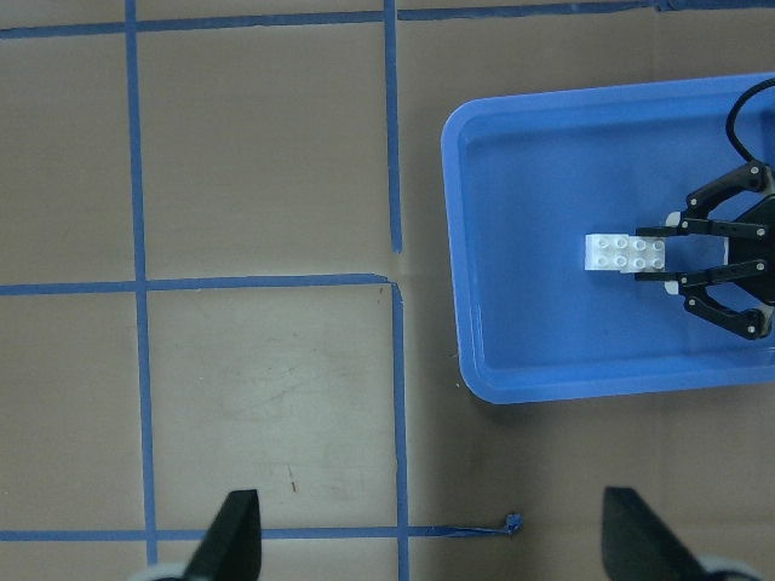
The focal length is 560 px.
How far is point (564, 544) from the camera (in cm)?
52.6
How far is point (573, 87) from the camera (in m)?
0.511
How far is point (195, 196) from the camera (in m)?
0.524
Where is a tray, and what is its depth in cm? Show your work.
Location: (583, 385)
Edges: (604, 89), (629, 393)
Size in the image = √((629 − 604)² + (393 − 89)²) = 305 px
Real size ≈ 26.3 cm
Distance = focal length × real size ÷ size in the image = 560 × 26.3 ÷ 305 = 48.3 cm
